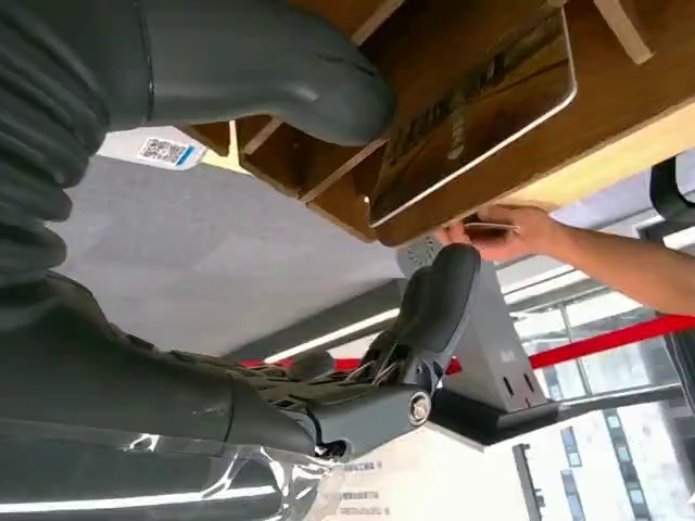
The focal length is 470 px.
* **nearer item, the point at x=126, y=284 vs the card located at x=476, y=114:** the card located at x=476, y=114
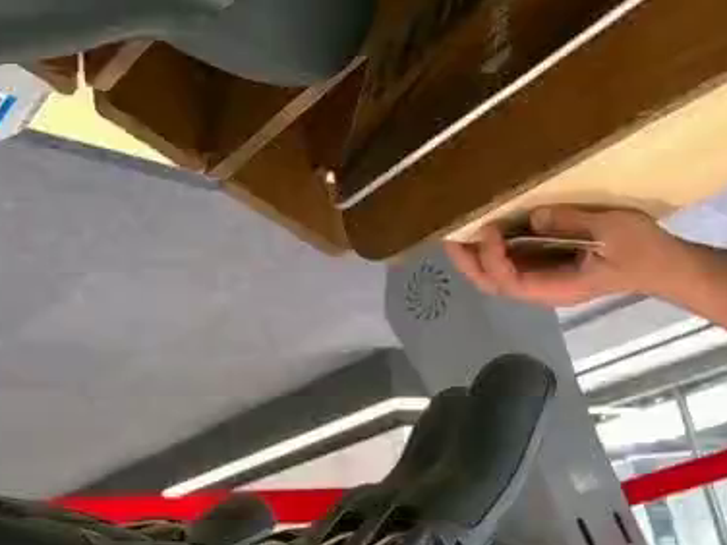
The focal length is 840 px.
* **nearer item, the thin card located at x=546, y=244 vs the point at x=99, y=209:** the thin card located at x=546, y=244
